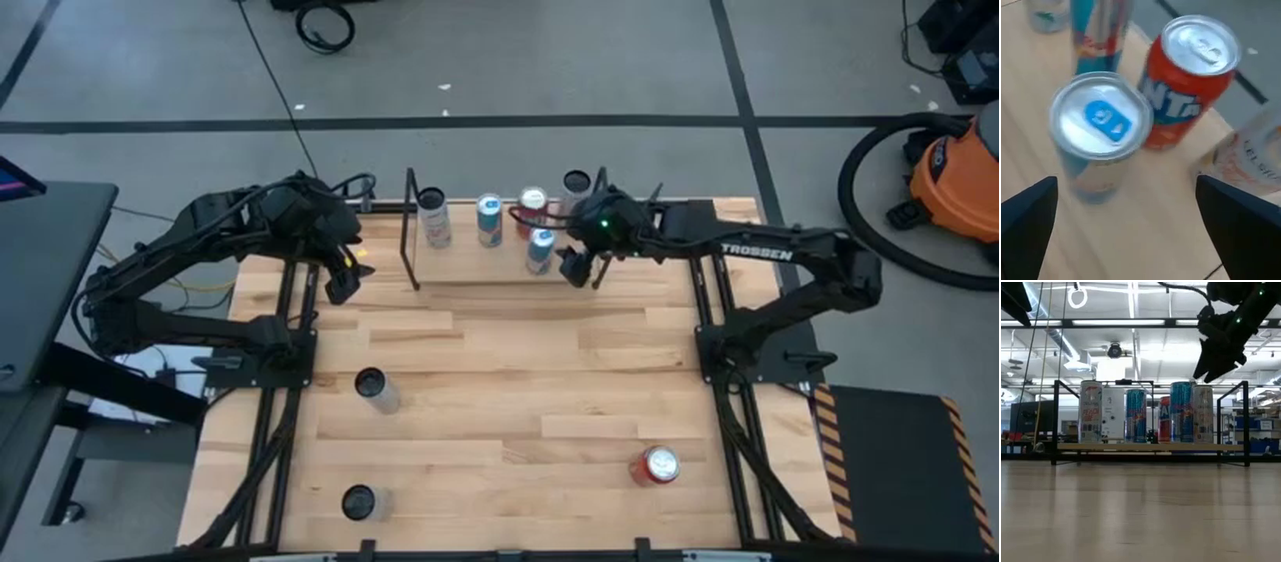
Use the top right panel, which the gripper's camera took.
The Euclidean distance from the gripper fingertips to the orange can at x=1190, y=78 is 9.5 centimetres.
